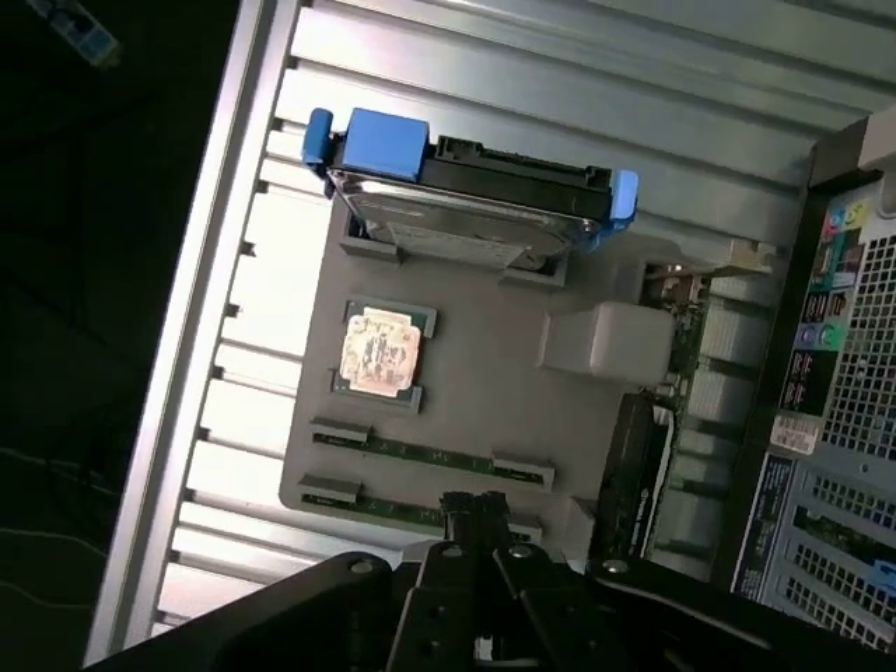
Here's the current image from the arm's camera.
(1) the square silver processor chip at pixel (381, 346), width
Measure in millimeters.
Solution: around 43 millimeters
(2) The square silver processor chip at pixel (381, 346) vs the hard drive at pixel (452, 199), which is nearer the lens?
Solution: the hard drive
